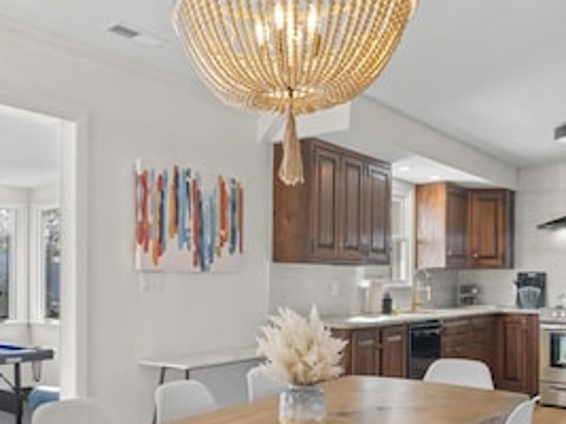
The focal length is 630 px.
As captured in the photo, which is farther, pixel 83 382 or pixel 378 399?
pixel 83 382

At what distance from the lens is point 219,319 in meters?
4.19

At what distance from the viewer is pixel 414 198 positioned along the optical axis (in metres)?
7.15

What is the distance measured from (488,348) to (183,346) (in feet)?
13.4

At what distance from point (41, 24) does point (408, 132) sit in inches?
119

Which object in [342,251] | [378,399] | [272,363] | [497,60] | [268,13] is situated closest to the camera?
[268,13]

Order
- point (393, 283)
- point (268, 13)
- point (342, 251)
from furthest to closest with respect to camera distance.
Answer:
1. point (393, 283)
2. point (342, 251)
3. point (268, 13)

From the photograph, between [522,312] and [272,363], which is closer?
[272,363]

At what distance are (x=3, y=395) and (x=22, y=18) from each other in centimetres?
306

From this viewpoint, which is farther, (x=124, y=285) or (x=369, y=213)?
(x=369, y=213)

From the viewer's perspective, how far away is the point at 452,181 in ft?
22.8

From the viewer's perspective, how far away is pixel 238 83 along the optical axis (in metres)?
1.75

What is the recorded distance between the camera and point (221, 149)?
4375 millimetres

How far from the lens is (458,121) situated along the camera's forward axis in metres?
5.43

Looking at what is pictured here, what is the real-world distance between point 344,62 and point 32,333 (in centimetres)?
701

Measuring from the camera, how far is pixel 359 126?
14.8 feet

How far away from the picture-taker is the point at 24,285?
7.60 metres

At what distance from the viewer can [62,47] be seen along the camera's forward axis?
3345mm

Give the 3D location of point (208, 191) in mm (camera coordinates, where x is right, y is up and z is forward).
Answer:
(-514, 121, 4191)

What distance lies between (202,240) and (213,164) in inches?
21.6

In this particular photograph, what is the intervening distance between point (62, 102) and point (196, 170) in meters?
1.05

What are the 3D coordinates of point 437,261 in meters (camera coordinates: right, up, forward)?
(1.61, -0.57, 6.91)

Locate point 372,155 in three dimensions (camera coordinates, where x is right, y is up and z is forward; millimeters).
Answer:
(696, 433, 5370)
